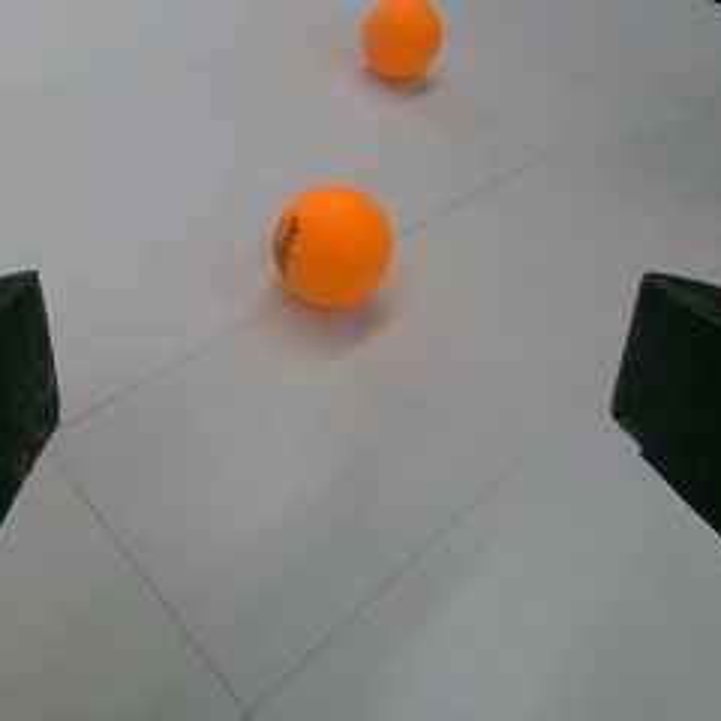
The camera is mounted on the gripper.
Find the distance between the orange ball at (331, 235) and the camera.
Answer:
20.1 cm
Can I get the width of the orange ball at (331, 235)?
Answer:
3.8 cm
